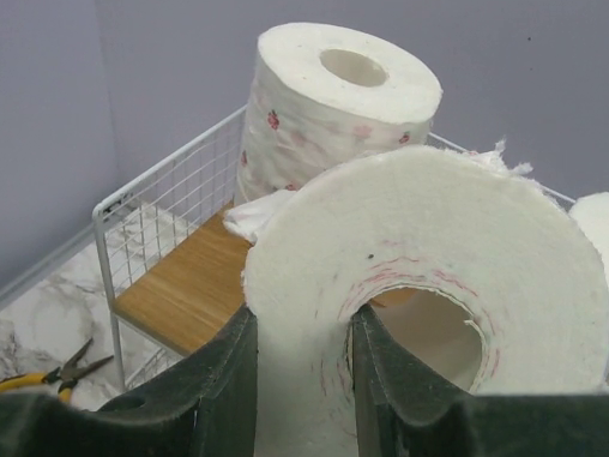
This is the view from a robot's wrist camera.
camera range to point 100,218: 22 centimeters
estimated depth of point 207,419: 7 centimeters
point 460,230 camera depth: 12 centimeters
